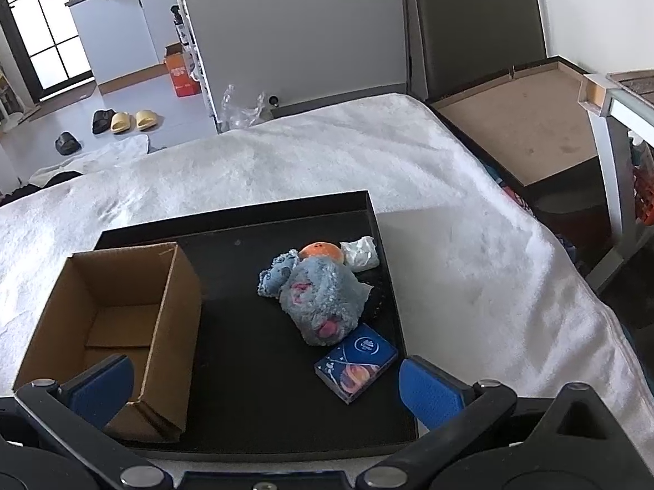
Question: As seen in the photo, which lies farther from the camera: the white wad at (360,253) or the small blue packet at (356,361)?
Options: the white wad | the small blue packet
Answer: the white wad

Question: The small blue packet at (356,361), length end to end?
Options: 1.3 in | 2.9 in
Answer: 2.9 in

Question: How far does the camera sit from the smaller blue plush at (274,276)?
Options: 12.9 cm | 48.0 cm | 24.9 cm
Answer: 48.0 cm

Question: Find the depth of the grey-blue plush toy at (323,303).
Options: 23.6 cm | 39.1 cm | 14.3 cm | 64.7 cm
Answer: 39.1 cm

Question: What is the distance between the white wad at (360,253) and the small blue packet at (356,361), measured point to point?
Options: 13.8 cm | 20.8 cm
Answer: 13.8 cm

